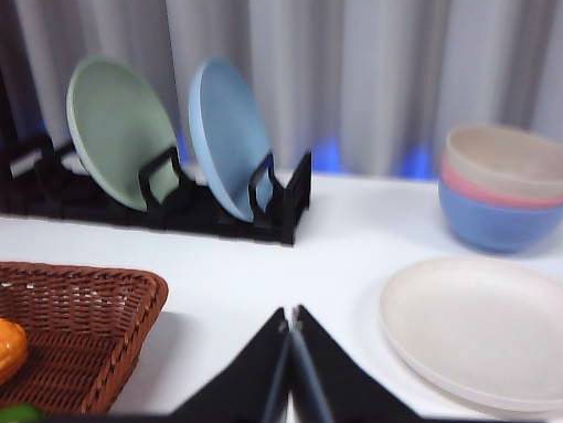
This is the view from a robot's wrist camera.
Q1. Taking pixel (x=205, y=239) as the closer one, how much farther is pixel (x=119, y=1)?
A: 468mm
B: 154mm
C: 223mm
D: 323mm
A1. B: 154mm

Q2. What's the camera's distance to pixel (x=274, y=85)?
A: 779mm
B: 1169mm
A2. A: 779mm

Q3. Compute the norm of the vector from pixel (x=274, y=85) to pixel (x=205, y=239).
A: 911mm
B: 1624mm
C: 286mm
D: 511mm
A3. C: 286mm

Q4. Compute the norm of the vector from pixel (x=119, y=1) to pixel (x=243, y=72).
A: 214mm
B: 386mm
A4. A: 214mm

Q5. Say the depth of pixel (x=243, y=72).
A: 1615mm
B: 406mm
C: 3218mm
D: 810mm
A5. D: 810mm

